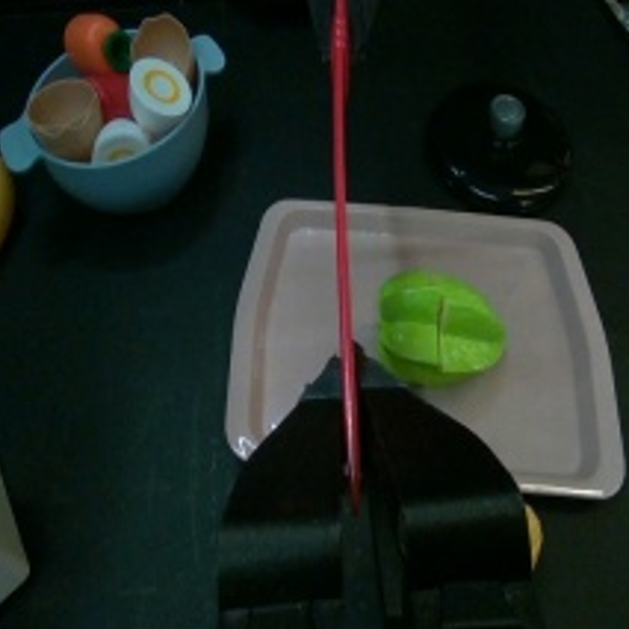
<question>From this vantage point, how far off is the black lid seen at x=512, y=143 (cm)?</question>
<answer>34.2</answer>
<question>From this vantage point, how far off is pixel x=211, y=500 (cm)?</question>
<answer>24.6</answer>
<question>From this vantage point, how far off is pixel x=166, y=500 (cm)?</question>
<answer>24.6</answer>
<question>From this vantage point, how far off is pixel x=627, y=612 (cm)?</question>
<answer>21.6</answer>
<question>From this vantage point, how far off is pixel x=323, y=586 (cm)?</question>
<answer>7.1</answer>
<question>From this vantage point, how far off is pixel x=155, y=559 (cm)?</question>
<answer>23.4</answer>
